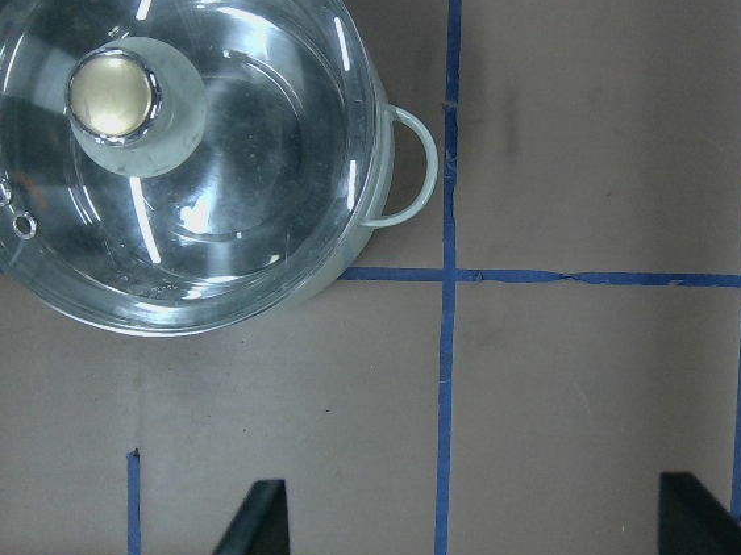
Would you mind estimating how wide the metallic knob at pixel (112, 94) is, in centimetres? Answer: 4.0 centimetres.
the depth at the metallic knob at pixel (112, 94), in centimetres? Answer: 27.8 centimetres.
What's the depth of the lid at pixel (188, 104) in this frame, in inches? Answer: 11.9 inches.
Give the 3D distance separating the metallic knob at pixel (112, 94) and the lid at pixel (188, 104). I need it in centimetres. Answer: 3.6 centimetres.
